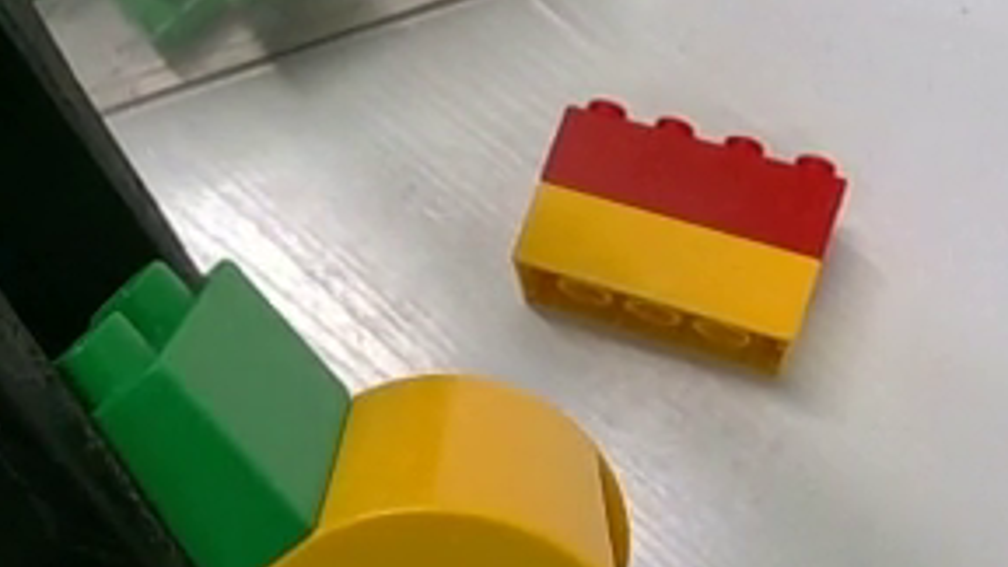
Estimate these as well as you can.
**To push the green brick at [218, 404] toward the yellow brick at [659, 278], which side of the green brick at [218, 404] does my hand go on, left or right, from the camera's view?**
left

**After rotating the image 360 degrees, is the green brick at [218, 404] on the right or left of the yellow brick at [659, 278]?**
left

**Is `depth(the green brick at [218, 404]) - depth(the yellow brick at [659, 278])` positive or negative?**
negative

